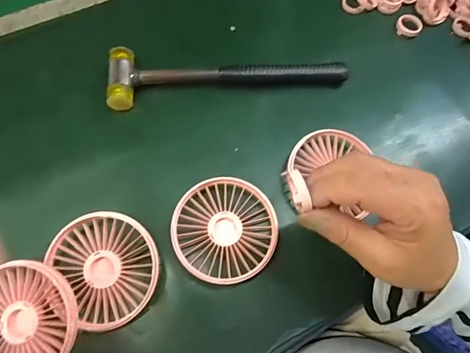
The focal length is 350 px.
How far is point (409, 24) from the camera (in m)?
0.400
